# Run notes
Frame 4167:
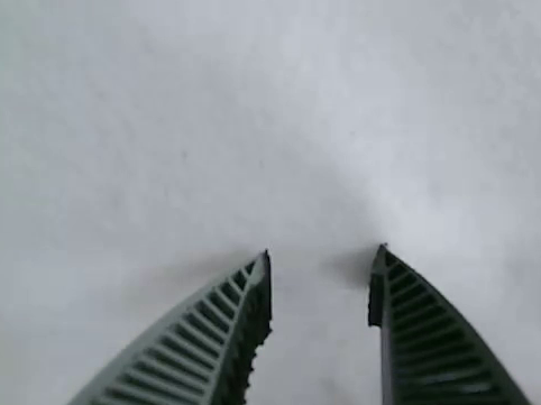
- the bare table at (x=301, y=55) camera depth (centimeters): 12
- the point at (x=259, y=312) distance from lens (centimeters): 11
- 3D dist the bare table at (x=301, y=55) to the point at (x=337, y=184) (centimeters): 3
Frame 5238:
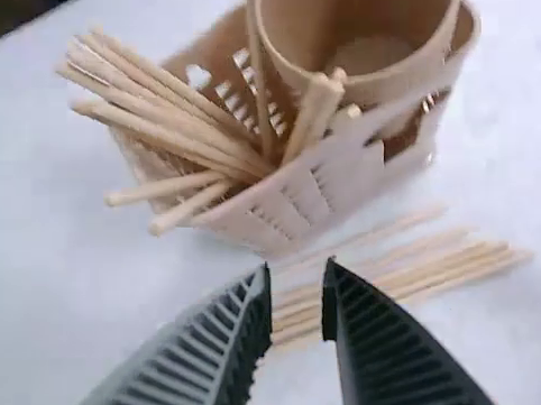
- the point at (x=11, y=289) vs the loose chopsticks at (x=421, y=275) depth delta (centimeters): 6
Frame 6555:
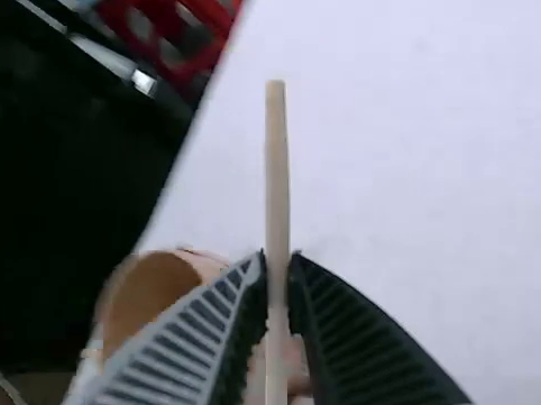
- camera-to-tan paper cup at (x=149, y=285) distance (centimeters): 26
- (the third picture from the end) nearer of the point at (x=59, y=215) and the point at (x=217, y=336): point at (x=217, y=336)
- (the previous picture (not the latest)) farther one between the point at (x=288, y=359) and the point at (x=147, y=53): point at (x=147, y=53)
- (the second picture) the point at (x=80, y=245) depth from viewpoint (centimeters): 39
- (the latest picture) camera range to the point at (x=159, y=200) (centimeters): 87
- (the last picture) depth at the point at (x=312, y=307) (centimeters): 11
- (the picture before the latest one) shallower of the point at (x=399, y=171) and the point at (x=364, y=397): point at (x=364, y=397)
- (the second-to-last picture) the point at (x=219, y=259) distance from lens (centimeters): 36
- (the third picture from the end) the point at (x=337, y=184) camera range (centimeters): 12
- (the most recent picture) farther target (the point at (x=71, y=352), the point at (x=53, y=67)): point at (x=71, y=352)
